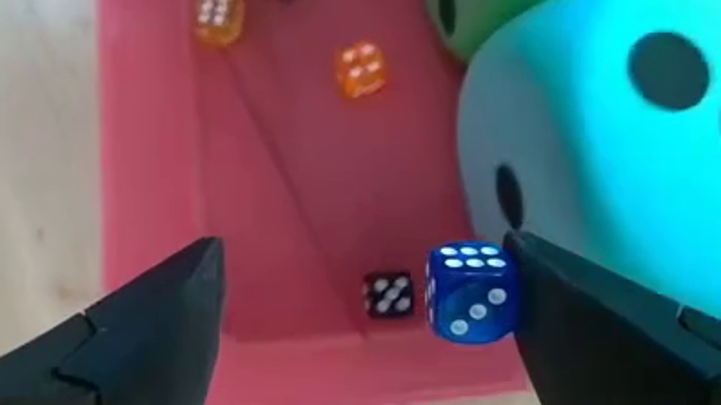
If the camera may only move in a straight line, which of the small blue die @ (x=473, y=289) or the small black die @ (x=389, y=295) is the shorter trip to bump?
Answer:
the small blue die
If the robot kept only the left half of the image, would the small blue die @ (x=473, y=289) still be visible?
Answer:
no
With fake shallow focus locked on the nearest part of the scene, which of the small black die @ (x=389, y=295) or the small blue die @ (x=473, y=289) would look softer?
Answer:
the small black die
